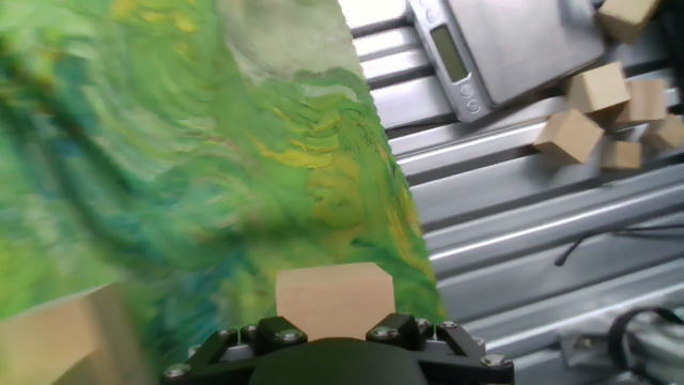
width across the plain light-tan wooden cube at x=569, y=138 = 0.037 meters
